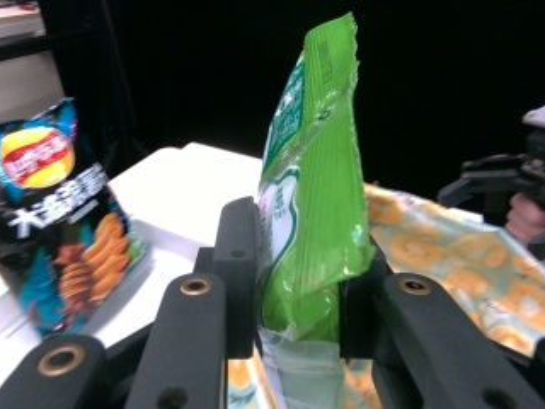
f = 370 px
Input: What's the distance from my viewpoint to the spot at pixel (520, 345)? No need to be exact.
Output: 30 cm.
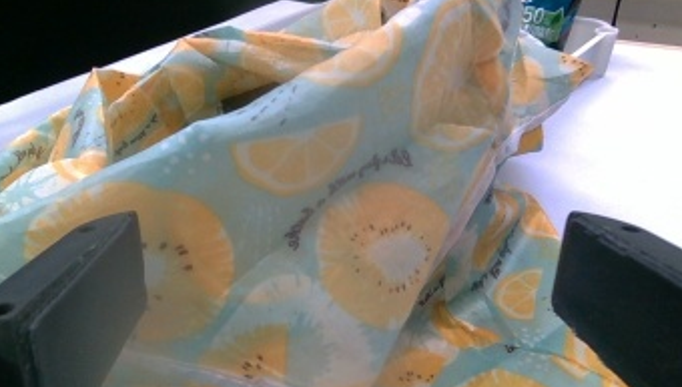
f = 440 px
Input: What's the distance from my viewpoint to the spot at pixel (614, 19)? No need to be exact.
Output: 133 cm.
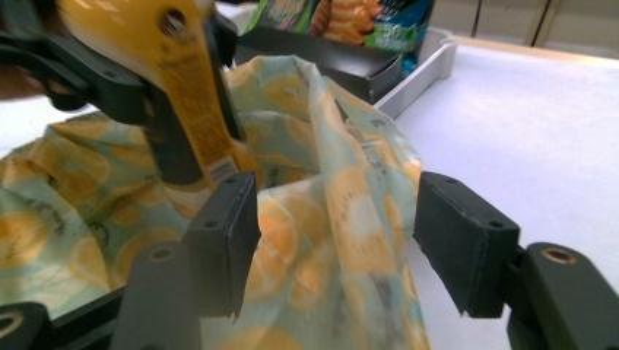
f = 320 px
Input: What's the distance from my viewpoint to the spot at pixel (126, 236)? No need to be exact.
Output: 23 cm.
